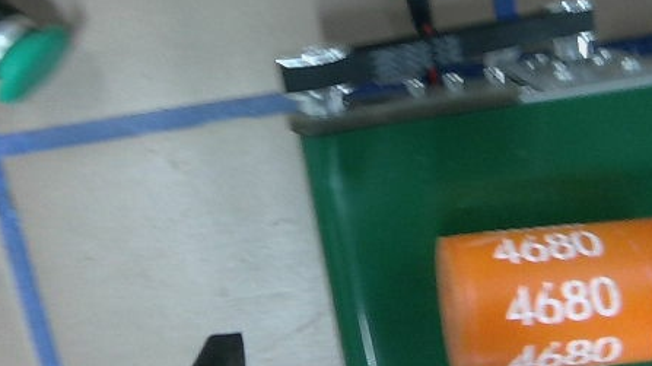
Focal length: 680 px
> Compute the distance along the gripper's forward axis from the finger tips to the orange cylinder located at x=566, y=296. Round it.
2in from the fingertips.
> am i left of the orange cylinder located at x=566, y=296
Yes
